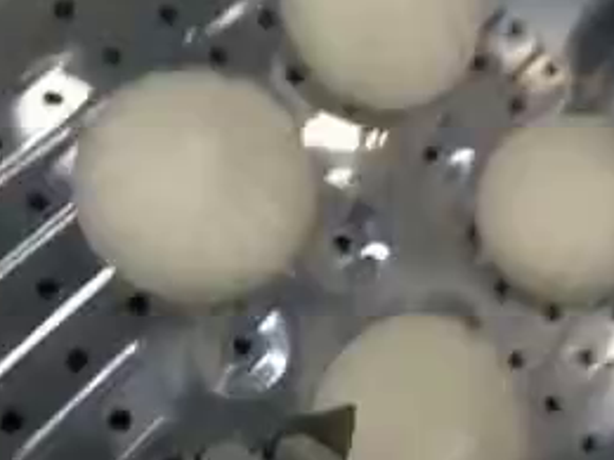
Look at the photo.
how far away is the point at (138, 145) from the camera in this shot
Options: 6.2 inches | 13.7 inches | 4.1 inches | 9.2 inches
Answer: 9.2 inches
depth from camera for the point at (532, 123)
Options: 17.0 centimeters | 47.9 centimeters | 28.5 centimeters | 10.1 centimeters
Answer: 28.5 centimeters
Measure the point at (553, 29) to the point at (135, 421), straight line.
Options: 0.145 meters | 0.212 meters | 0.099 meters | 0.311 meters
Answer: 0.212 meters
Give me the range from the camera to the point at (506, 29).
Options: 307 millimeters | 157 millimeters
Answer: 307 millimeters
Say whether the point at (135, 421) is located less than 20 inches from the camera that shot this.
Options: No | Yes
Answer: Yes
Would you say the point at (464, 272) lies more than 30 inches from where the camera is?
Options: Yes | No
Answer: No
